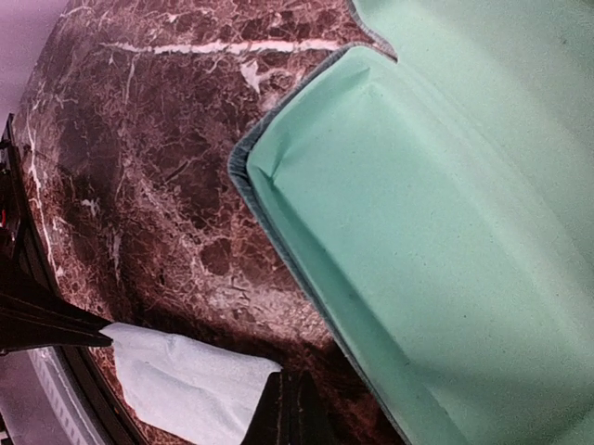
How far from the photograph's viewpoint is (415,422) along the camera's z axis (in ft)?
0.26

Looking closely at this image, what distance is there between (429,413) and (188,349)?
0.10 metres

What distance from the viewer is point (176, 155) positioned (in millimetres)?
149

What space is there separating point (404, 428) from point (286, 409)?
3.9cm

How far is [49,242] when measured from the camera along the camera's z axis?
0.22 m

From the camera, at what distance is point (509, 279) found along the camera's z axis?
79mm

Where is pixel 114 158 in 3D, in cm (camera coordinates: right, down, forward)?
(-11.0, -4.1, 17.7)

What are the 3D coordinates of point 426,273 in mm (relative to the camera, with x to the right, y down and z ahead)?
(43, 15, 91)

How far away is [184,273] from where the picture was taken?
14.0 centimetres

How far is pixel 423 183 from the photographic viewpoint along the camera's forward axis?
0.09 metres

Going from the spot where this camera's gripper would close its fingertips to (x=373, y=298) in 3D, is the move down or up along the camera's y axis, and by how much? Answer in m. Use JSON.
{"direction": "up", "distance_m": 0.027}

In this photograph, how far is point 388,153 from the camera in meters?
0.10

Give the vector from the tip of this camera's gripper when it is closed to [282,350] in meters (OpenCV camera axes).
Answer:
(-0.003, -0.004, 0.020)

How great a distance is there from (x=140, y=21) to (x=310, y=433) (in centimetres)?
26.4

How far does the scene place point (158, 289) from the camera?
14.8 centimetres

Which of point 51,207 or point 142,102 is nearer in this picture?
point 142,102

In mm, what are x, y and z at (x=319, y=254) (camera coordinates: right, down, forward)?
(11, 11, 107)

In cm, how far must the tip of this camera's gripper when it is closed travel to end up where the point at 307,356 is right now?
1.7

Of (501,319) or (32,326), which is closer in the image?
(501,319)

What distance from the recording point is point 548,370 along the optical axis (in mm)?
69

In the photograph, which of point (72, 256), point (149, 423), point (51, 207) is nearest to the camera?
point (149, 423)

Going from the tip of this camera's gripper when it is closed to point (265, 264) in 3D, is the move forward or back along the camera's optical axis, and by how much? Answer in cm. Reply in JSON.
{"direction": "forward", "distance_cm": 2.6}

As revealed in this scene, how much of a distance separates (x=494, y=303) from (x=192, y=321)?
121 millimetres

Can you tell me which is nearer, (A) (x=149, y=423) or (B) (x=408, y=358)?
(B) (x=408, y=358)

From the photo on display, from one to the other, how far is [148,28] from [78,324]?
0.20m

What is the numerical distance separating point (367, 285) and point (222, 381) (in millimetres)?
73

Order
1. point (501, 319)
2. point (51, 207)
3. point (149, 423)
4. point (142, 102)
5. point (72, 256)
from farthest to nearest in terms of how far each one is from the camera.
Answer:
point (51, 207) → point (72, 256) → point (142, 102) → point (149, 423) → point (501, 319)
